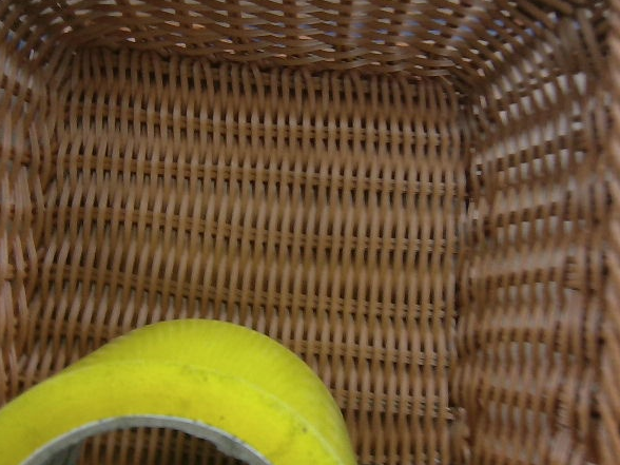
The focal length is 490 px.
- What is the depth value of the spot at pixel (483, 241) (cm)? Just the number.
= 20.0
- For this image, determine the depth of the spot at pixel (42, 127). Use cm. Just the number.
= 19.8
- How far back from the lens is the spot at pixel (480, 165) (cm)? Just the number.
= 20.9
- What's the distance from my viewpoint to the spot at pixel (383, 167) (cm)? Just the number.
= 21.2
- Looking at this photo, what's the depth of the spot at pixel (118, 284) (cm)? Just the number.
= 19.7
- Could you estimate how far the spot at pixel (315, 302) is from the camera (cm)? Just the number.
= 20.4
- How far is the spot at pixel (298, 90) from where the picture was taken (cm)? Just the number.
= 21.2
